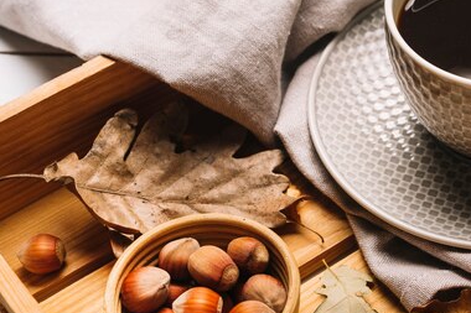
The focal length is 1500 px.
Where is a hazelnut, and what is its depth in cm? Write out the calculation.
Pixel: (213, 269)
Endpoints: (191, 255), (236, 282)
Size in pixels = √((236 - 191)² + (282 - 255)²) = 52 px
True size ≈ 2.1 cm
Depth = focal length × true size / size in pixels = 1500 × 2.1 / 52 = 60.6 cm
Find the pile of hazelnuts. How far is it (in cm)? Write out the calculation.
Pixel: (203, 301)
Endpoints: (127, 309), (280, 282)
Size in pixels = √((280 - 127)² + (309 - 282)²) = 155 px
True size ≈ 6.3 cm
Depth = focal length × true size / size in pixels = 1500 × 6.3 / 155 = 61.0 cm
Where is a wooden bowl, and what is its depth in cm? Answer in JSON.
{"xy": [212, 236], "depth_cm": 62.6}
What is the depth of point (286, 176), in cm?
67.3
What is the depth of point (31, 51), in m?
0.765
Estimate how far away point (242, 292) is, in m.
0.610
